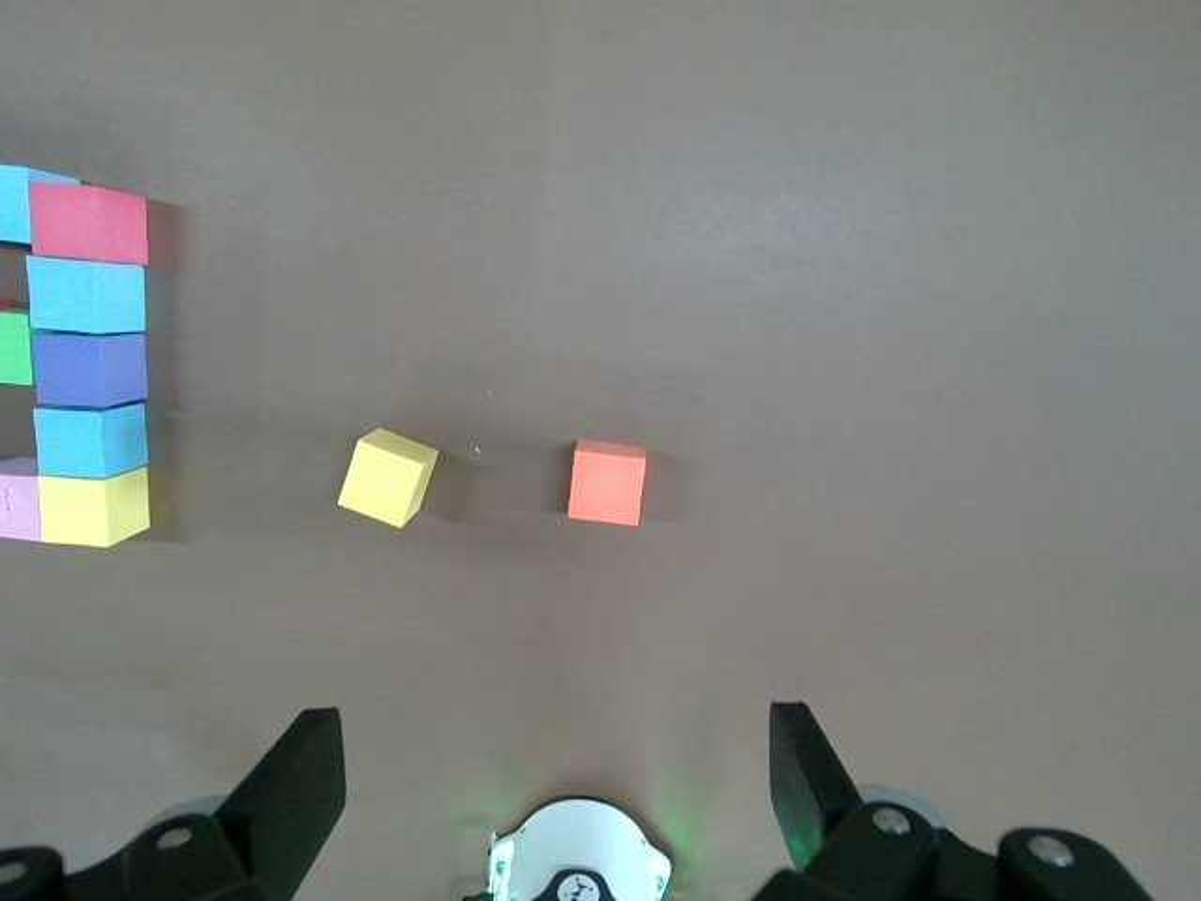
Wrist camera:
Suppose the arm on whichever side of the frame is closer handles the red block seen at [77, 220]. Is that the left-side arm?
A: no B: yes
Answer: B
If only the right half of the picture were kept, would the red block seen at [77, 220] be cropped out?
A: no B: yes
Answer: B
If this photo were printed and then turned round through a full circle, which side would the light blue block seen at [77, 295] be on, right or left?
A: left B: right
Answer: A
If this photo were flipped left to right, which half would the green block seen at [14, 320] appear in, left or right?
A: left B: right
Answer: B
